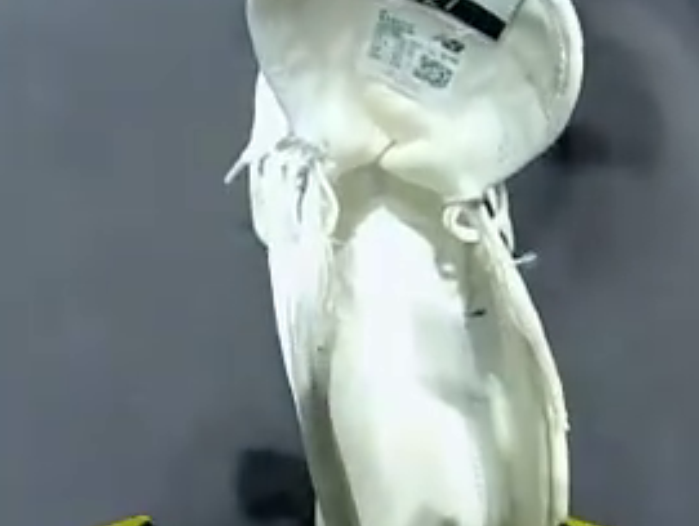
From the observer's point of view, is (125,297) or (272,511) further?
(125,297)

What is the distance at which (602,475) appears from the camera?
22.6 centimetres

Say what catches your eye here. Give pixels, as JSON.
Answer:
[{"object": "sneaker", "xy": [429, 385]}]

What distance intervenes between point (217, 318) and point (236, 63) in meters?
0.140

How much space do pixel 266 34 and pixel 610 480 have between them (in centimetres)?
23.7

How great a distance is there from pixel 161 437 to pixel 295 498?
6.7cm

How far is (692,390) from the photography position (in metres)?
0.236

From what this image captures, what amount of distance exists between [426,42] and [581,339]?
0.567 ft

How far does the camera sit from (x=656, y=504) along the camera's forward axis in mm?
221

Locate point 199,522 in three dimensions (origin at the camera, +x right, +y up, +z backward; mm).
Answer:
(-69, -114, -220)

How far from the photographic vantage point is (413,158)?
0.163 metres

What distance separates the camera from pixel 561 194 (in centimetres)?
26.3

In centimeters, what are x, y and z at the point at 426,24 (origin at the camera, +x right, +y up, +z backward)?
(1.8, 5.8, -12.2)

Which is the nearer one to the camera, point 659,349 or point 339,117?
point 339,117

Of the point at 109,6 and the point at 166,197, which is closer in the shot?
the point at 166,197

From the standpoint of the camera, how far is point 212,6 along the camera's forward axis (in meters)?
0.294

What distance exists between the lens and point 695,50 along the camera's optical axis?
29.5 centimetres

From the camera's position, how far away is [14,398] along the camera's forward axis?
23.3cm
